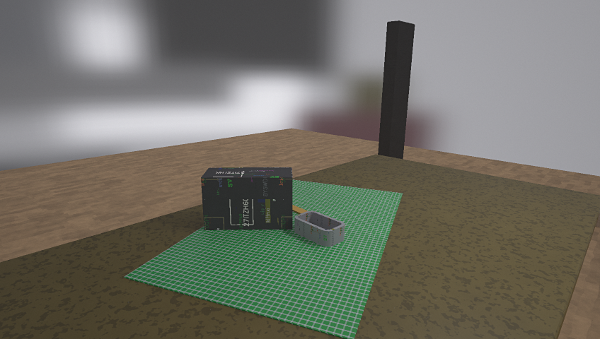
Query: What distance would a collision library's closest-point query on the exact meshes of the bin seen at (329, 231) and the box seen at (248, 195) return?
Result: 0.006 meters.
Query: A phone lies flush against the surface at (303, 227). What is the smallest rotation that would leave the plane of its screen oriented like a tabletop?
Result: 89°.
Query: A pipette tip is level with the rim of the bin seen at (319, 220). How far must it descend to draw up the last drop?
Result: 0.022 meters.
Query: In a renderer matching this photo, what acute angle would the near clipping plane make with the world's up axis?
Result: 15°.
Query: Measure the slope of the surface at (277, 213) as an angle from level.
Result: 90°.
